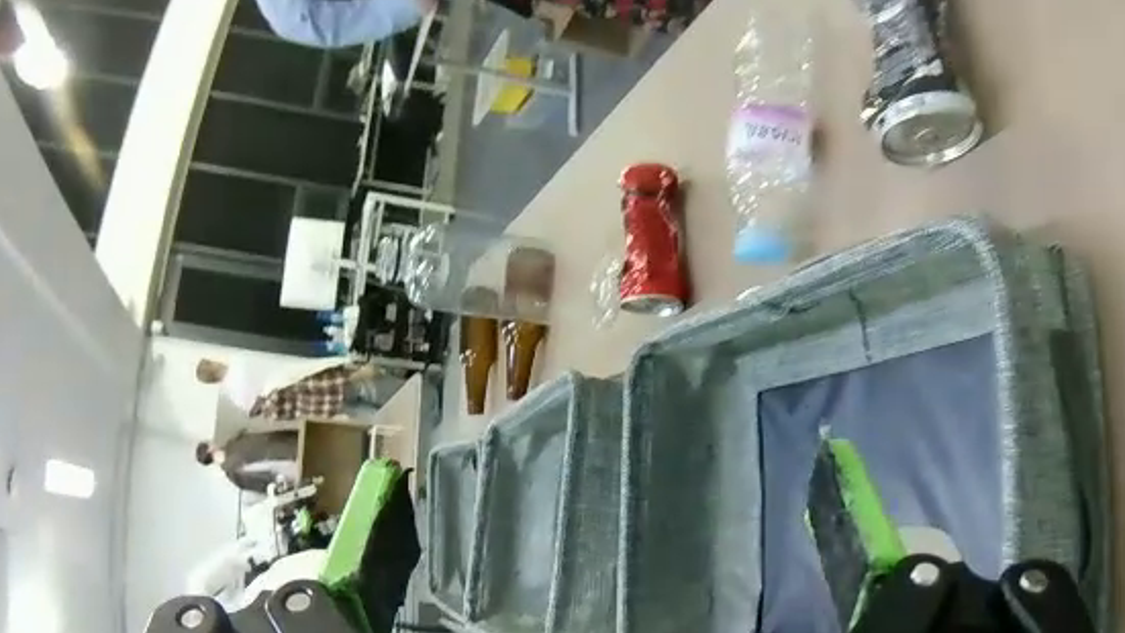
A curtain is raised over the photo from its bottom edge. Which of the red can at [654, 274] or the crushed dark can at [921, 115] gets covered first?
The red can
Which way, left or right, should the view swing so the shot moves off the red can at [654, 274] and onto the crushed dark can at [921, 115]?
Right
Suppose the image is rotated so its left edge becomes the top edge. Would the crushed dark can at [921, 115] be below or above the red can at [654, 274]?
Below
